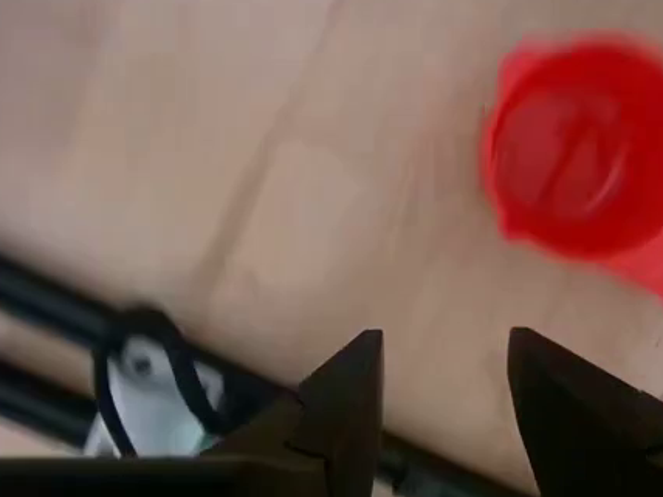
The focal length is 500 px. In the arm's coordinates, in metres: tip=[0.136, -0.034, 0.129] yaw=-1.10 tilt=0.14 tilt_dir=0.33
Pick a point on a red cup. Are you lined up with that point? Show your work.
Red cup: at (592, 166)
Where the gripper would land: (418, 241)
Error right in the image: about 0.081 m
Error up in the image: about 0.036 m
Image right, in the arm's axes = (cos(yaw), sin(yaw)) = (cos(-1.10), sin(-1.10)) = (0.454, -0.891)
Image up, in the arm's axes = (-sin(yaw), cos(yaw)) = (0.891, 0.454)
Move = error right * image right + error up * image up = 0.081 * (0.454, -0.891) + 0.036 * (0.891, 0.454) = (0.069, -0.056) m
Goal = tip + move = (0.136, -0.034) + (0.069, -0.056) = (0.205, -0.090) m
Distance to move = sqrt(0.069^2 + (-0.056)^2) = 0.089 m
Lined up (within 0.02 m)? 0.089 >= 0.02, so no
